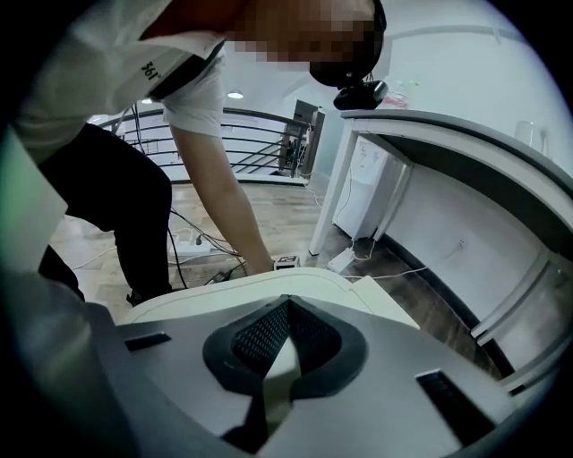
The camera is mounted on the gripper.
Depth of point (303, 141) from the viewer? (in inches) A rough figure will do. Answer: Approximately 81 inches.
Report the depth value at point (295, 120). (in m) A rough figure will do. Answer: The camera is 1.75 meters from point (295, 120).
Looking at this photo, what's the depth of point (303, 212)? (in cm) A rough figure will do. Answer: 134 centimeters, roughly.
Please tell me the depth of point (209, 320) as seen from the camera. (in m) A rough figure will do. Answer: 0.11 meters from the camera.
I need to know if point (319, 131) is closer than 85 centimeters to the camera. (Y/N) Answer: N
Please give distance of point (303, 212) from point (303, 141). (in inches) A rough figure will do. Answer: It comes to 60 inches.
